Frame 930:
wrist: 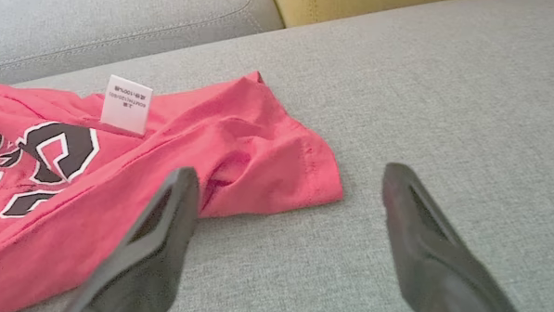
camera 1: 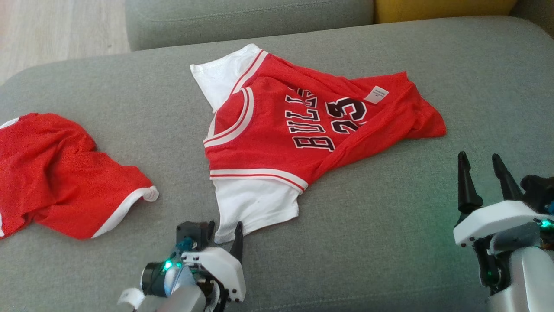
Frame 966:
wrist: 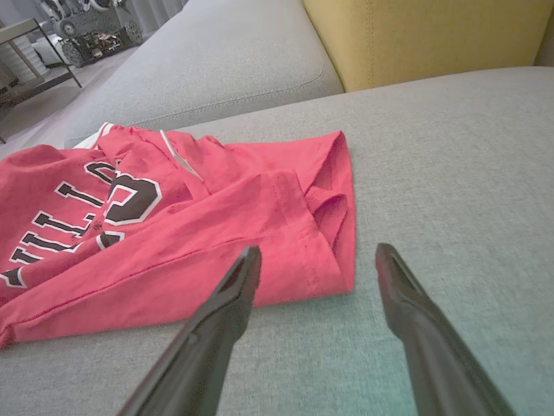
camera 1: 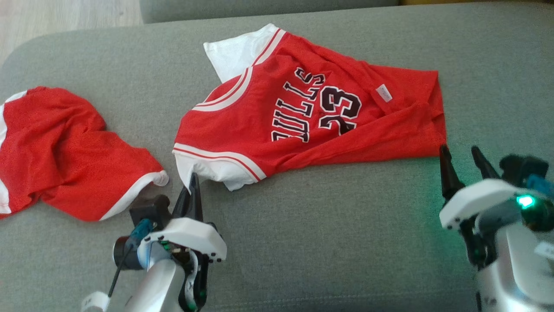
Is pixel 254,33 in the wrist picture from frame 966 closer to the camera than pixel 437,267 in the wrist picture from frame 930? no
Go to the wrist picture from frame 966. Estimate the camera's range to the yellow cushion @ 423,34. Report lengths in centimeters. 40 cm
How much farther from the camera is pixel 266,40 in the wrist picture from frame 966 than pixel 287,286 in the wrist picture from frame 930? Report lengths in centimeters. 44 cm
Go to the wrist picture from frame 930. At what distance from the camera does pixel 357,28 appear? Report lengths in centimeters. 42 cm
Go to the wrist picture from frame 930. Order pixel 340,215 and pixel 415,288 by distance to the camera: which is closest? pixel 415,288
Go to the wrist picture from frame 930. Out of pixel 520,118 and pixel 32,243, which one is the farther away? pixel 520,118
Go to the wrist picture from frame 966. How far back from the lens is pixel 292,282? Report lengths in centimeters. 15 cm
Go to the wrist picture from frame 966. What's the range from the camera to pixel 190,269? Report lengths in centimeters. 17 cm
